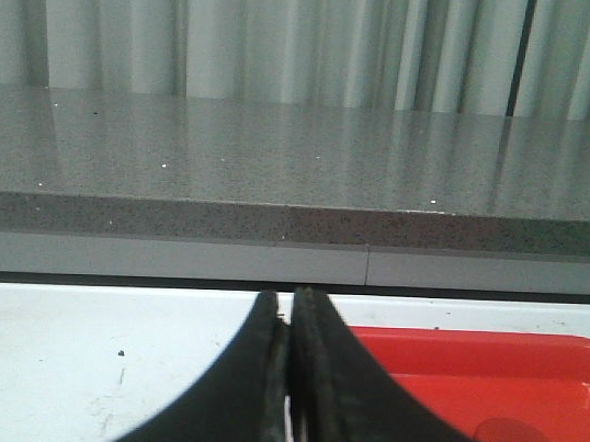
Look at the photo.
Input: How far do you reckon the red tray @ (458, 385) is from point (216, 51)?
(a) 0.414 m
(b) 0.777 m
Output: (b) 0.777 m
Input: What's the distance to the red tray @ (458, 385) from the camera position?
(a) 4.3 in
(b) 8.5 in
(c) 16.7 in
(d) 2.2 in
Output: (c) 16.7 in
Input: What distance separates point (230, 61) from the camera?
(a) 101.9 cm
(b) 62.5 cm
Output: (a) 101.9 cm
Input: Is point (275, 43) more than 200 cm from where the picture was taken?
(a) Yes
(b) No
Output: (b) No
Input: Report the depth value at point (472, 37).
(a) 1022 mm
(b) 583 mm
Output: (a) 1022 mm
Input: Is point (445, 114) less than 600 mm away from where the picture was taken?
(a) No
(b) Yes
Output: (a) No
